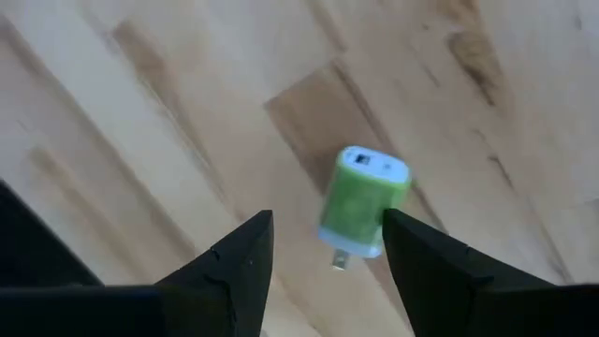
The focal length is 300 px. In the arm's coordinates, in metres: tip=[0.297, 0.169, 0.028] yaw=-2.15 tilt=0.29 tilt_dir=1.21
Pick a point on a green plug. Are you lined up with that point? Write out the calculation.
Green plug: at (363, 202)
Where the gripper would land: (337, 209)
Error right in the image ≈ 0.010 m
Error up in the image ≈ 0.005 m
Image right, in the arm's axes = (cos(yaw), sin(yaw)) = (cos(-2.15), sin(-2.15)) = (-0.547, -0.837)
Image up, in the arm's axes = (-sin(yaw), cos(yaw)) = (0.837, -0.547)
Move = error right × image right + error up × image up = 0.010 × (-0.547, -0.837) + 0.005 × (0.837, -0.547) = (-0.001, -0.011) m
Target = tip + move = (0.297, 0.169) + (-0.001, -0.011) = (0.296, 0.158) m
Length of the move = √((-0.001)² + (-0.011)²) = 0.011 m
Lined up (within 0.02 m)? 0.011 < 0.02, so yes
